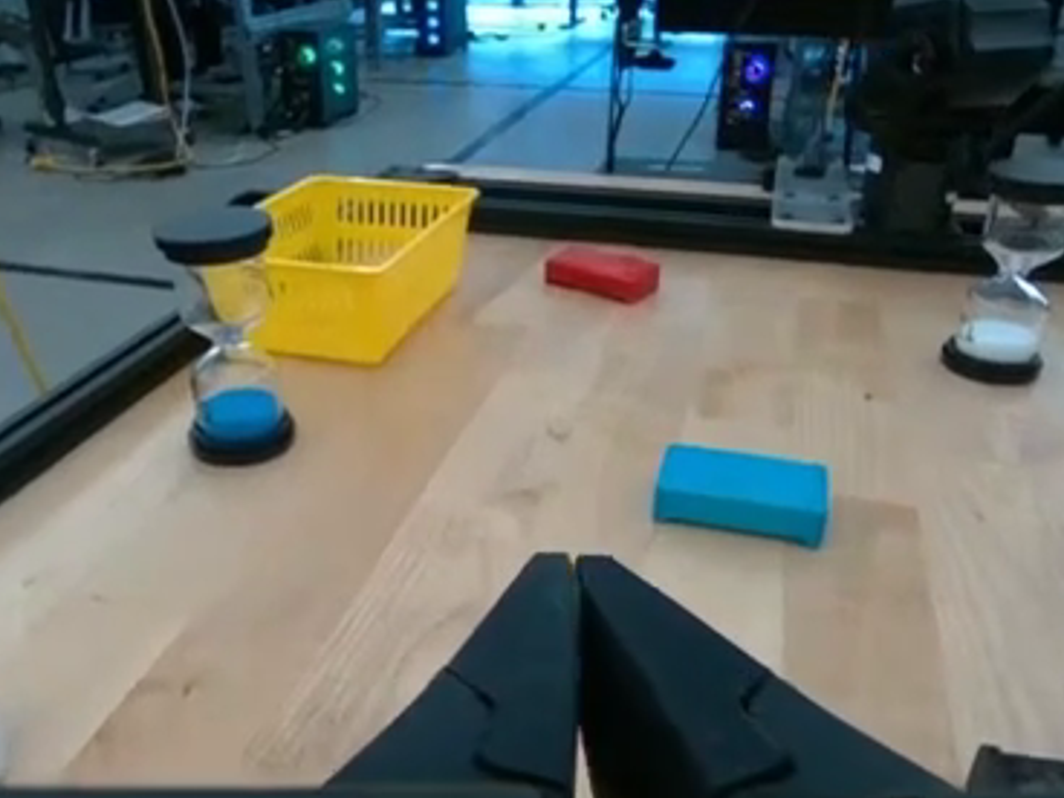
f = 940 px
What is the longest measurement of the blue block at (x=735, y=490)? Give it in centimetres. 6.2 cm, roughly.
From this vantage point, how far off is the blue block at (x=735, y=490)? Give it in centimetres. 34.6 cm.
